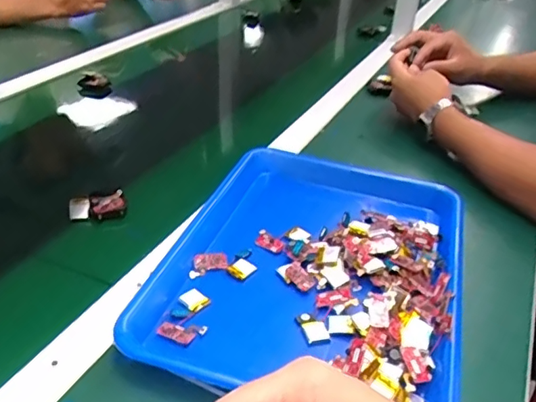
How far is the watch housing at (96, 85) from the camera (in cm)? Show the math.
Opposite edges: (77, 84), (111, 84)
Real span ≈ 5.4 cm
Span in pixels = 111 − 77 = 34 px
Focal length ≈ 530 px
Depth = focal length × real span ÷ span in pixels = 530 × 5.4 ÷ 34 = 84.2 cm
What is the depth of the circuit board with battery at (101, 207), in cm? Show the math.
Opposite edges: (68, 213), (126, 201)
Real span ≈ 6.2 cm
Span in pixels = √((126 − 68)² + (213 − 201)²) = 59 px
Depth = focal length × real span ÷ span in pixels = 530 × 6.2 ÷ 59 = 55.7 cm
